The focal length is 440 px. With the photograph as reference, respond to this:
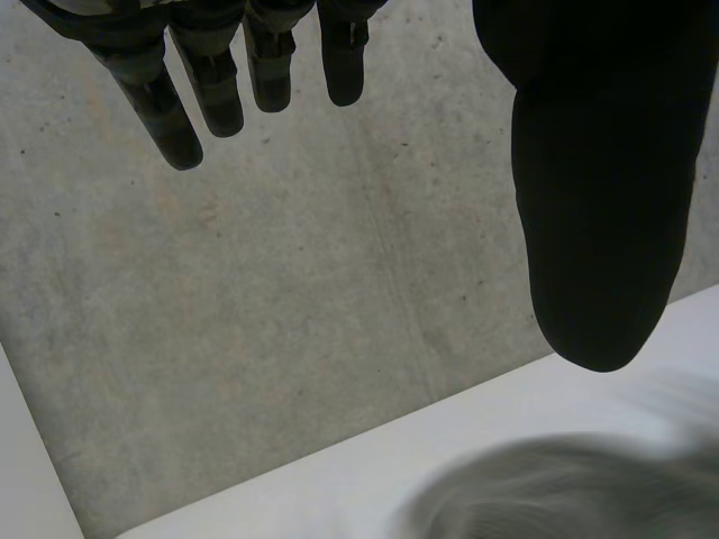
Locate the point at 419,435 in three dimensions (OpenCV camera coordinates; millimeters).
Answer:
(88, 242, 657)

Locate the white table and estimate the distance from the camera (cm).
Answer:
[327,484], 60.6 cm

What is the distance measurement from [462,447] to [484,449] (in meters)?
0.03

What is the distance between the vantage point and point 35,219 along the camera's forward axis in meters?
0.61

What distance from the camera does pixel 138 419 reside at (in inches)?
25.69

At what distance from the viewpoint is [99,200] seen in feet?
2.05

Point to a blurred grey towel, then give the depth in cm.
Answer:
(561, 494), 45.0 cm

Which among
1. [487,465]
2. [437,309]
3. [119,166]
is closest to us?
[487,465]

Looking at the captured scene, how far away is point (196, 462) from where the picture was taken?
2.209 feet

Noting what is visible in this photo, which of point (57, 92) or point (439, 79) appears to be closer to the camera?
point (57, 92)

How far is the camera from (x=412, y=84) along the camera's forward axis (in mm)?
713

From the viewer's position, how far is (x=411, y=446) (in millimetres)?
632

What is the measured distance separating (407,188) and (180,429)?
0.52 meters

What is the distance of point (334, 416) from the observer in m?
0.71

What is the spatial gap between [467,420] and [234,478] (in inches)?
14.69

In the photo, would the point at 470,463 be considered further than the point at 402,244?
No

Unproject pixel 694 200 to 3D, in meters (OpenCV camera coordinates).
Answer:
(0.644, -0.140, 0.841)

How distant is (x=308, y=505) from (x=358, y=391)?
198mm

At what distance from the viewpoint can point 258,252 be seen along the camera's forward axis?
26.60 inches
